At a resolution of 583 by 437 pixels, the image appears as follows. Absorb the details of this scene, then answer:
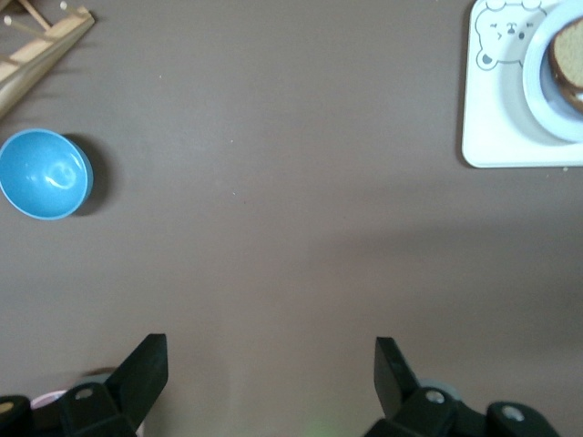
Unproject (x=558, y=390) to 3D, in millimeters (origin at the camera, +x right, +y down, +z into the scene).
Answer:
(502, 319, 666)

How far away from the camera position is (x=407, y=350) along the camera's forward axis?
649 millimetres

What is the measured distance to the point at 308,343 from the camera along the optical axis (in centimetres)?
64.3

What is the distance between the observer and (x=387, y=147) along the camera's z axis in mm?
586

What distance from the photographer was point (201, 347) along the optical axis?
0.64 meters

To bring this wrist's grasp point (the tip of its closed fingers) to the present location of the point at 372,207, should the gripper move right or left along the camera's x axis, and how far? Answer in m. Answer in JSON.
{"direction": "right", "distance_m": 0.143}

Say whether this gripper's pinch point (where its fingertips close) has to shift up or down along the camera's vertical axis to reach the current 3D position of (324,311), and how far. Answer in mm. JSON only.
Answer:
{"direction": "down", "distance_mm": 98}

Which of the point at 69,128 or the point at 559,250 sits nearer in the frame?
the point at 69,128

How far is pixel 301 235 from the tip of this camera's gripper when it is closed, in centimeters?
44.6

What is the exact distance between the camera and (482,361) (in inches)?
25.73

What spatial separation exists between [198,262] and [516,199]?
56.1 cm

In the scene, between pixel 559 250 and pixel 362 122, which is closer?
pixel 362 122

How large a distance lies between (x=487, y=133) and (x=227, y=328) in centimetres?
55.9

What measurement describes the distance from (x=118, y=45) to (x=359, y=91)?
15.23 inches

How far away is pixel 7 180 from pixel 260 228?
1.302ft

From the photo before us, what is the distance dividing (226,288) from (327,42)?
0.44 m

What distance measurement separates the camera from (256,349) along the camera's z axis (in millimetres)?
642

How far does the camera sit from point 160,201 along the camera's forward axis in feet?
1.95

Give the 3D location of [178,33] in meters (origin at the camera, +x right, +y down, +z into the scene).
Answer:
(-0.182, -0.296, 0.548)

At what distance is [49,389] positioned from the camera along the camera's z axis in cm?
64.7

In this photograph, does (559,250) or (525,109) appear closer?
(525,109)

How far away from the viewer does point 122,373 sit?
124 mm

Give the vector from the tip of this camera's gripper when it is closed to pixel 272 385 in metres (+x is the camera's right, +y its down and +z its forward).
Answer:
(-0.030, 0.242, 0.491)

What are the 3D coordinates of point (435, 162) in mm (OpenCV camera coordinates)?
(238, -101, 592)

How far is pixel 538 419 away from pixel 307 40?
57.5 cm
